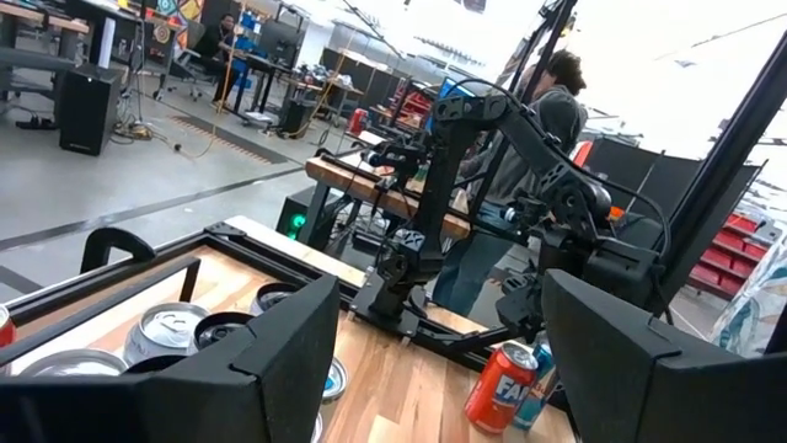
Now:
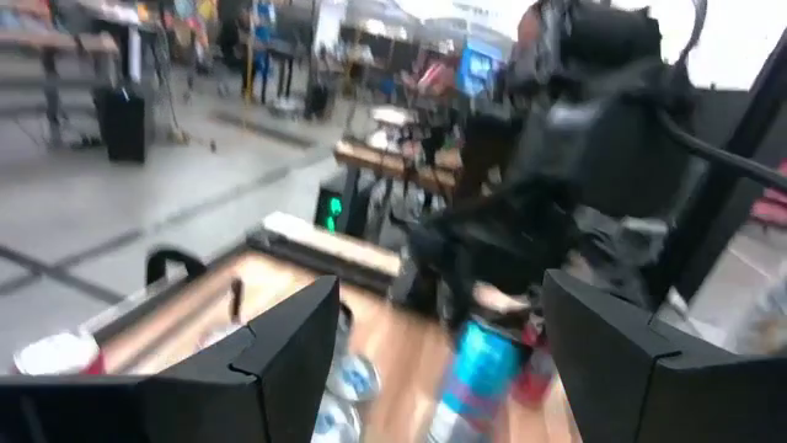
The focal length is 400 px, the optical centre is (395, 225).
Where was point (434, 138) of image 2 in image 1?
[408, 163]
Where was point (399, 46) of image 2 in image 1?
[379, 75]
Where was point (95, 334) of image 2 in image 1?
[11, 311]
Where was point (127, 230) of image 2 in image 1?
[68, 220]
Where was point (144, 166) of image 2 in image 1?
[99, 157]
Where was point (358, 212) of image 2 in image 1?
[322, 227]
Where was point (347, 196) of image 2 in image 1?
[313, 210]
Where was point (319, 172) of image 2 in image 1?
[285, 186]
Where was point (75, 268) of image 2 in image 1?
[3, 254]
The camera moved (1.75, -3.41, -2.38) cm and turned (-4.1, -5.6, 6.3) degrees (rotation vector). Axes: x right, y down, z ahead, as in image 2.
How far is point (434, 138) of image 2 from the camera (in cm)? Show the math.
In image 1: (408, 163)
Lens distortion: small
With the camera's turn undone = (408, 163) rotated by (4.1, 5.6, -6.3) degrees = (439, 130)
Shift in y = 130 - 138 = -8 px, too small to triangulate
Depth ≈ 184.3 cm
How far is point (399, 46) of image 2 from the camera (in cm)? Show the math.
In image 1: (379, 75)
Lens distortion: small
With the camera's turn undone = (379, 75) rotated by (4.1, 5.6, -6.3) degrees = (400, 42)
Shift in y = 42 - 46 = -4 px, too small to triangulate
Depth ≈ 523.7 cm
